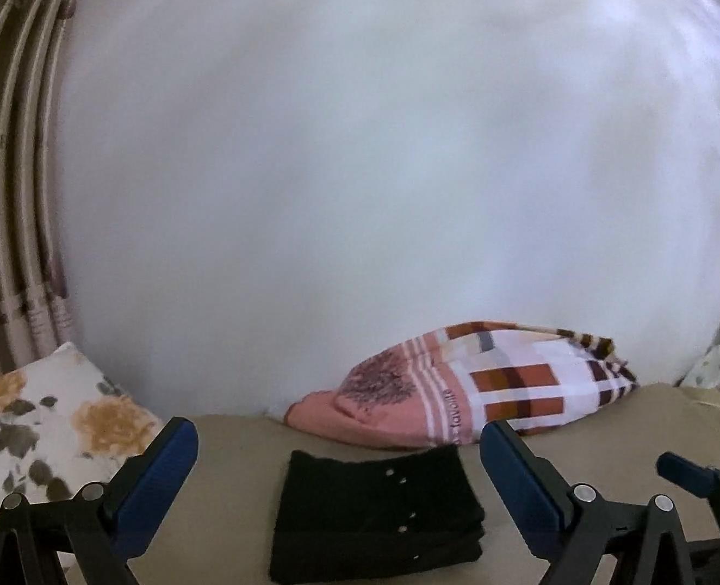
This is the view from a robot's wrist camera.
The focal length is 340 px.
Estimate how far from the lens the surface at (x=81, y=187) is. Measure in centimeters. 67.4
So how far is the surface at (x=105, y=149) from the surface at (x=444, y=189), in centimeters? 86.6
Tell me: the surface at (x=444, y=189) or the surface at (x=372, y=508), which is nearer the camera? surface at (x=372, y=508)
The surface at (x=105, y=149) — depth, in centimeters? 65.2
